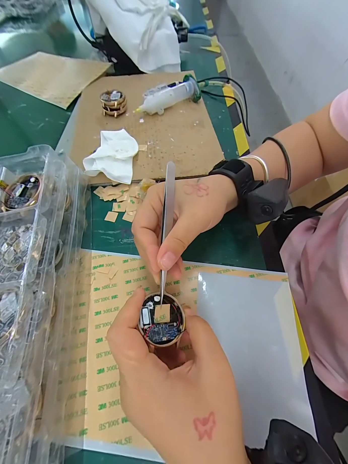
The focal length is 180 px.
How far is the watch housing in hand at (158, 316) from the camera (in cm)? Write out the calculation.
Edge pixels: (158, 292), (158, 347)
Real size ≈ 4.9 cm
Apparent size = 347 - 292 = 55 px
Depth = focal length * real size / apparent size = 180 * 4.9 / 55 = 16.0 cm
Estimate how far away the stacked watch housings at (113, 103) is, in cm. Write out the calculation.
Edge pixels: (113, 89), (114, 117)
Real size ≈ 5.2 cm
Apparent size = sqrt((114 - 113)^2 + (117 - 89)^2) = 28 px
Depth = focal length * real size / apparent size = 180 * 5.2 / 28 = 33.4 cm
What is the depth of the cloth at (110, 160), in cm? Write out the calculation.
Edge pixels: (82, 160), (132, 160)
Real size ≈ 8.0 cm
Apparent size = 132 - 82 = 50 px
Depth = focal length * real size / apparent size = 180 * 8.0 / 50 = 28.8 cm
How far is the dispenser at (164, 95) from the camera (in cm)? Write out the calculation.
Edge pixels: (135, 111), (199, 88)
Real size ≈ 13.2 cm
Apparent size = sqrt((199 - 135)^2 + (111 - 88)^2) = 68 px
Depth = focal length * real size / apparent size = 180 * 13.2 / 68 = 34.9 cm
